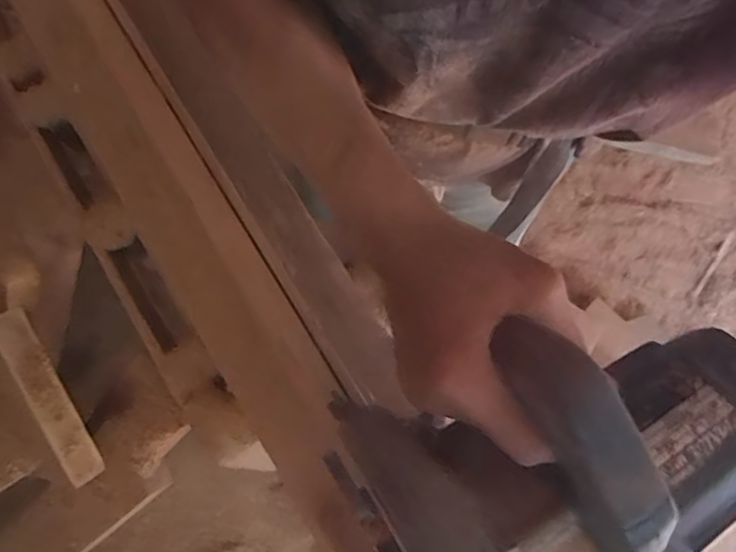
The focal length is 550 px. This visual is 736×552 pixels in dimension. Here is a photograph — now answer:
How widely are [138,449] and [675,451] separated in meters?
0.550

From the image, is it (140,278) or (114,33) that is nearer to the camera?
(114,33)

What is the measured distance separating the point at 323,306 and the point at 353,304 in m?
0.036

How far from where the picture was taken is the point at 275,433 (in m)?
0.557

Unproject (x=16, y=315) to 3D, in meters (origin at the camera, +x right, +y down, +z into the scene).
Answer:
(-0.364, 0.040, 0.562)

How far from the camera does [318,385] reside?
0.449 metres

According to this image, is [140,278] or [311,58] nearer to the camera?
[311,58]

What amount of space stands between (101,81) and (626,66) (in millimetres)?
572

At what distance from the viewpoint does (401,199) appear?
0.922ft

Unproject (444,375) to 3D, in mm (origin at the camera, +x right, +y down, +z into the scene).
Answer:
(33, 43, 246)

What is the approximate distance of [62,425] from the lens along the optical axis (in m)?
0.568

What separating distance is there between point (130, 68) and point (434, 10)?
0.380m

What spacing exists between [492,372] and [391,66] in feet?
0.604

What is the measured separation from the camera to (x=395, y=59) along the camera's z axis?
1.016 ft

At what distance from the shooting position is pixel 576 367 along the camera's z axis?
23.2 cm

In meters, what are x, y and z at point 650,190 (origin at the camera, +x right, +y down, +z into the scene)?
(0.675, -0.207, 1.339)

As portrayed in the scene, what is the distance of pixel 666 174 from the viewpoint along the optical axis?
1344 millimetres

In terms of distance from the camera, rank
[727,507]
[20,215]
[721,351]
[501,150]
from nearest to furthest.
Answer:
[727,507] → [721,351] → [501,150] → [20,215]

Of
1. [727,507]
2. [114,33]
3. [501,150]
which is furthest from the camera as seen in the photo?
[114,33]

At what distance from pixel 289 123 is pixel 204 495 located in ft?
3.121

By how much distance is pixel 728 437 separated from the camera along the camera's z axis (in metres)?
0.284

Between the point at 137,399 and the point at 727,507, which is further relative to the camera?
the point at 137,399

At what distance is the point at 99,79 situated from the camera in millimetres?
628
